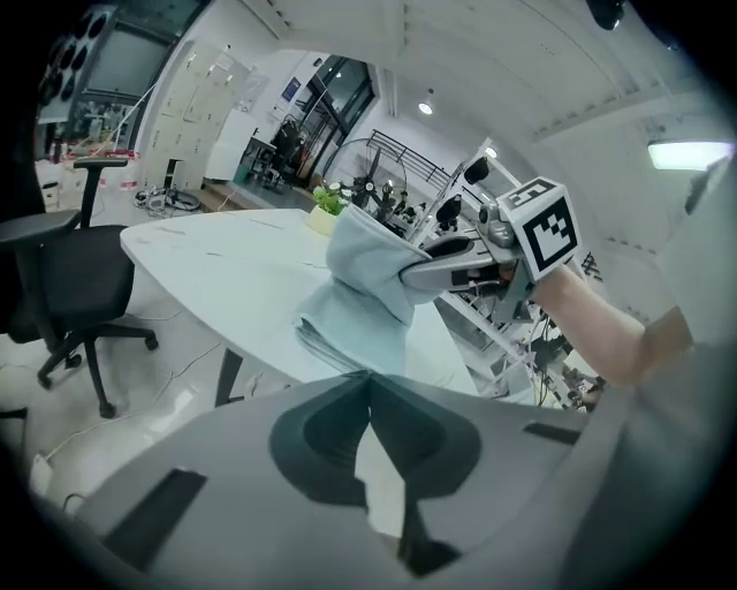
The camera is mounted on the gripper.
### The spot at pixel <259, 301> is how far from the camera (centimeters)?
Its depth is about 20.8 centimeters.

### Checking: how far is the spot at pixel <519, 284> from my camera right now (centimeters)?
Around 13.7 centimeters.

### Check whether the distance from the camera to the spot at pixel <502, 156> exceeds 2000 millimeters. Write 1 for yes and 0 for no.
1

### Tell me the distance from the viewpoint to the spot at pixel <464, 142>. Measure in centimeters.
Around 493.2 centimeters.

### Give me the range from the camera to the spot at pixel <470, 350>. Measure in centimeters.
Close to 217.1 centimeters.

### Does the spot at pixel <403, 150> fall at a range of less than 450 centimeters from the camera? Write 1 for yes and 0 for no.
0

